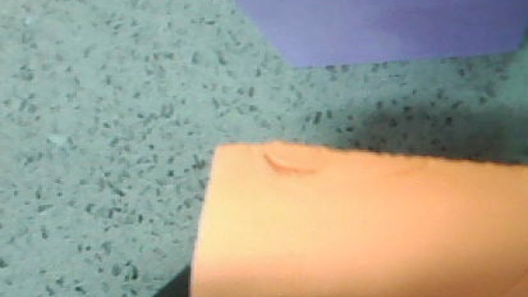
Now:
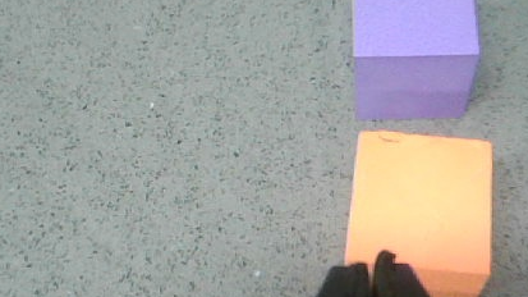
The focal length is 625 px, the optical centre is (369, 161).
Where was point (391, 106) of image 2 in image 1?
[356, 48]
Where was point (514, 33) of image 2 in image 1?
out of view
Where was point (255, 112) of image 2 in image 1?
[96, 57]
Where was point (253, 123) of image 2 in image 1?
[95, 83]
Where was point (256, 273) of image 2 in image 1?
out of view
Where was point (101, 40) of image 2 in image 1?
out of view
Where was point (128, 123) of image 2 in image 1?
out of view
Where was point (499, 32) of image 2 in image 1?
out of view
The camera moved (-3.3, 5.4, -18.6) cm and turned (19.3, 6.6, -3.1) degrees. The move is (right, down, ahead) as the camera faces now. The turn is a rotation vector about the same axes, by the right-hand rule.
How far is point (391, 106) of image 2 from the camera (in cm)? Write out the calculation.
Match in image 1: (356, 48)
Lens distortion: small
Without the rotation = (356, 48) rotated by (-19.3, -6.6, 3.1) degrees = (283, 258)
Disparity in y = 258 − 106 = 152 px
Pixels from centre = 258 − 161 = 97 px
Depth = (focal length × move down − pixels from centre × move ahead) ÷ disparity = (625 × 5.4 − 97 × (-18.6)) ÷ 152 = (3375 − (-1804.2)) ÷ 152 = 5179.2 ÷ 152 = 34.1 cm
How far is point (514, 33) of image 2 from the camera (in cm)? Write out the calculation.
Match in image 1: out of view, so can't triangulate
Depth ≈ 38.0 cm
